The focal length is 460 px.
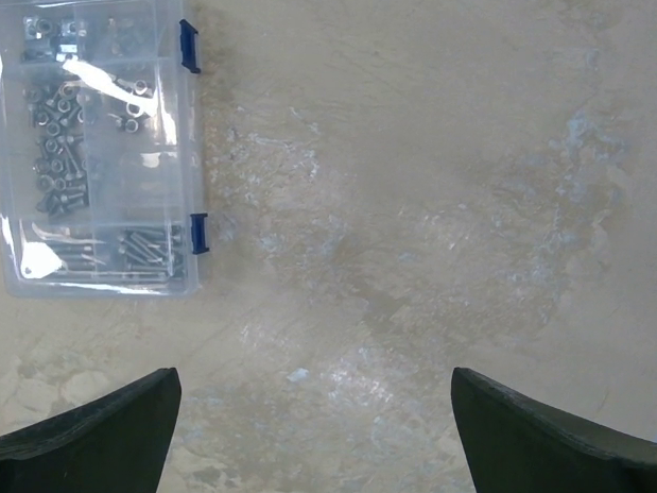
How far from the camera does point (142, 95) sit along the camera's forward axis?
0.325m

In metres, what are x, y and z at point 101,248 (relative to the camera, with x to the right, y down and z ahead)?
(-0.170, 0.001, 0.341)

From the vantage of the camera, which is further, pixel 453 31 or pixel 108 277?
pixel 108 277

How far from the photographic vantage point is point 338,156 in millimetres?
321

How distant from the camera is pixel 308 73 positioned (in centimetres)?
31.6

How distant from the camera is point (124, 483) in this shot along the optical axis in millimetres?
100

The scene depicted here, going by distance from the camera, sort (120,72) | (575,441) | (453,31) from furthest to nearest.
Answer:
1. (120,72)
2. (453,31)
3. (575,441)

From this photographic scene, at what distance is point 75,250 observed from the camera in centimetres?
34.4

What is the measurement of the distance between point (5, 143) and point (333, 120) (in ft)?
0.811

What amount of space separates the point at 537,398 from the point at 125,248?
12.55 inches

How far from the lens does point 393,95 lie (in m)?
0.313

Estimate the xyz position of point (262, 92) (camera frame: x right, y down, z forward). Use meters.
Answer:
(-0.046, -0.106, 0.320)

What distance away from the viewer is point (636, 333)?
0.318 metres

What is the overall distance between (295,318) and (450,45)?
21.5cm

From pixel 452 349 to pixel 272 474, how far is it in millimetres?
171

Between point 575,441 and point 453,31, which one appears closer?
point 575,441

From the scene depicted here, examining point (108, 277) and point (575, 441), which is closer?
point (575, 441)

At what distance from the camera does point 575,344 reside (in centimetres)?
32.3

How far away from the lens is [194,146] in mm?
329

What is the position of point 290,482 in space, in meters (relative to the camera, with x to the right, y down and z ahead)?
(-0.030, 0.185, 0.355)

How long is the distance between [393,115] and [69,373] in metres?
0.318

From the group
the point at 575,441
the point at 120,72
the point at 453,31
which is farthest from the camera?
the point at 120,72

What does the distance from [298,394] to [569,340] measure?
0.198m
